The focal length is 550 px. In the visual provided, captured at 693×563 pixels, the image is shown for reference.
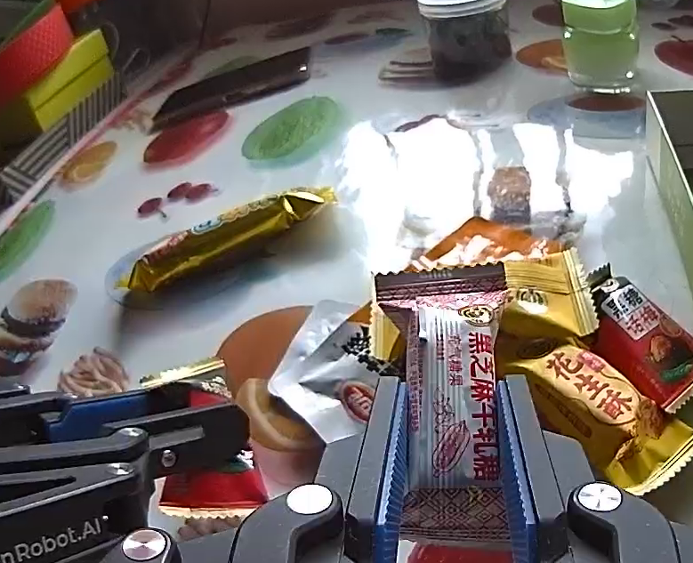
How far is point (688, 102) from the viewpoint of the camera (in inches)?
9.17

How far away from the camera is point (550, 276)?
187 mm

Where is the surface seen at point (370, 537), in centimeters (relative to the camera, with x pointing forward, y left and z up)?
(7.6, -0.2, -3.8)

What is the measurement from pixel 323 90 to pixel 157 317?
25.3cm

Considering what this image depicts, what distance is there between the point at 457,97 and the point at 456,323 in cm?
28.2

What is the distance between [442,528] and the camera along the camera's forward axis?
114mm

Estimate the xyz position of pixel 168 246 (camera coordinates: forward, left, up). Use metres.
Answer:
(0.289, 0.098, 0.018)

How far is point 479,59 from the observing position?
1.280 ft

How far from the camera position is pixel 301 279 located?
0.273m

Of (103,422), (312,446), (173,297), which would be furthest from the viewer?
(173,297)

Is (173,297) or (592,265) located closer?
(592,265)

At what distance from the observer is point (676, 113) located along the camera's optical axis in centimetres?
23.9

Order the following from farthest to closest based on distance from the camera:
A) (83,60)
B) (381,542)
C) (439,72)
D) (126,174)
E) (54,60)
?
(83,60) > (54,60) > (126,174) > (439,72) > (381,542)

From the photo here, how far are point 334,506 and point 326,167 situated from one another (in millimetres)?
286

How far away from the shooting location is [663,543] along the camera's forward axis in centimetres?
6.1

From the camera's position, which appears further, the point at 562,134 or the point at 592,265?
the point at 562,134

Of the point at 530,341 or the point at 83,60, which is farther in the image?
the point at 83,60

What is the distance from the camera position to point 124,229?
37.3 cm

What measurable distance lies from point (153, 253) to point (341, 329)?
0.130m

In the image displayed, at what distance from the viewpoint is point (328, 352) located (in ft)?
0.700

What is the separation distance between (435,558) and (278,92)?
41.4 cm

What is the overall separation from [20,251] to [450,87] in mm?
379

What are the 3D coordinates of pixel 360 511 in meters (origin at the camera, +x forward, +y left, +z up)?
(0.080, -0.001, -0.036)
